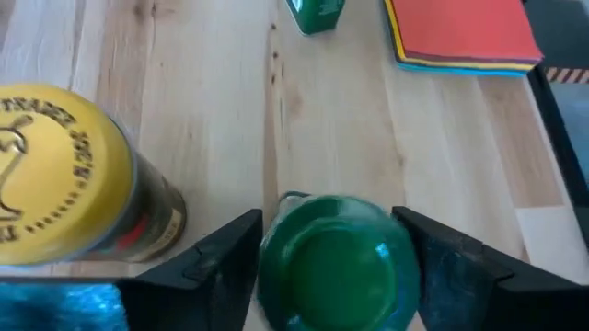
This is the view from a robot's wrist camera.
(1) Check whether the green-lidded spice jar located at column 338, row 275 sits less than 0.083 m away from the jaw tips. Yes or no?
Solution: Yes.
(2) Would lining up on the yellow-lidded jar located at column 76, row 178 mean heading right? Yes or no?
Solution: No.
